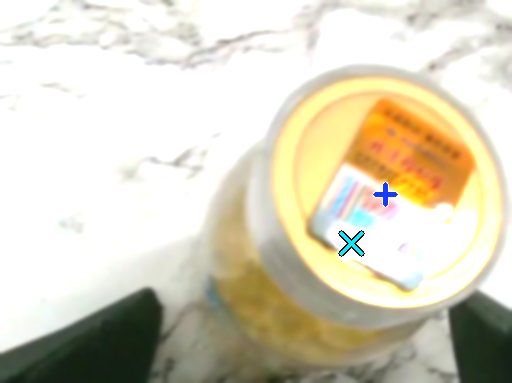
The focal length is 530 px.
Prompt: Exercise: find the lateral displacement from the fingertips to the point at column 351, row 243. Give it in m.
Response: 0.010 meters right.

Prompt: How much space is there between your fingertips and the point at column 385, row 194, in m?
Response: 0.079 meters in a straight line.

